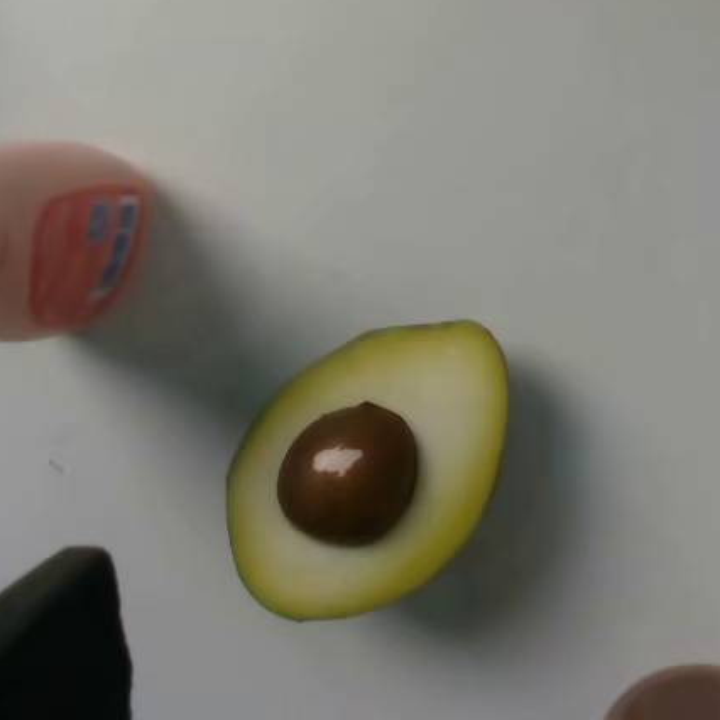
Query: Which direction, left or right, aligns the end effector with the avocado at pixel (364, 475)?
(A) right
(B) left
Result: B
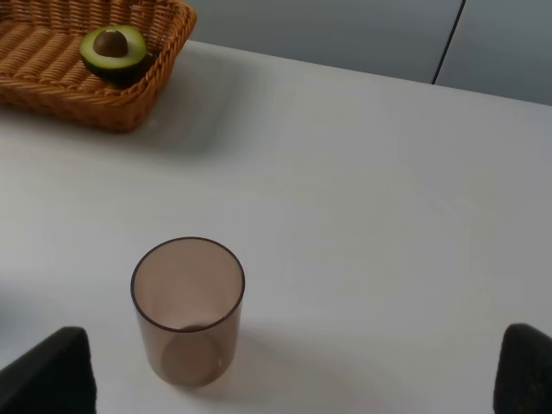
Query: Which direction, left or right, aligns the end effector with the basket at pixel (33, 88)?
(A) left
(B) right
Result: A
